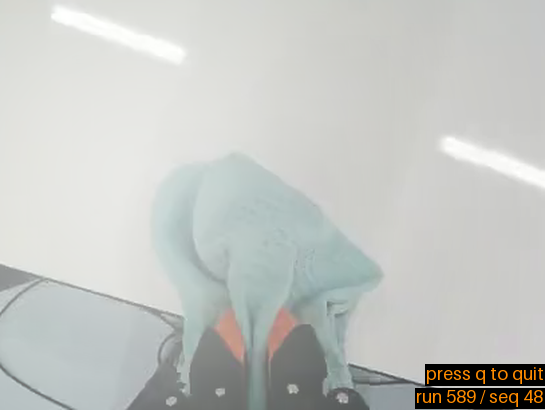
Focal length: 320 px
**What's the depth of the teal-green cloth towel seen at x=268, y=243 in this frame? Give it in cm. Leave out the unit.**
17.7

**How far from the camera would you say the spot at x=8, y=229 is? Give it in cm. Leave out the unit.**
22.0

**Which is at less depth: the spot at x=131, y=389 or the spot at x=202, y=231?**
spot at x=202, y=231

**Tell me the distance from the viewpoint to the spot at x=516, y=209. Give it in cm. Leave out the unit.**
25.0

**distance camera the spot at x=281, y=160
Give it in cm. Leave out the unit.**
24.1

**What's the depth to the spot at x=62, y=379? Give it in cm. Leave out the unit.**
89.6

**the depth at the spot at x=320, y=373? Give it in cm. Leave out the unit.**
12.5

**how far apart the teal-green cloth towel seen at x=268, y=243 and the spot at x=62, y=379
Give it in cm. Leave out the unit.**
111.6

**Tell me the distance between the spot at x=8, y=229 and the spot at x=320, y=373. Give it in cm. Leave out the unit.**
23.8

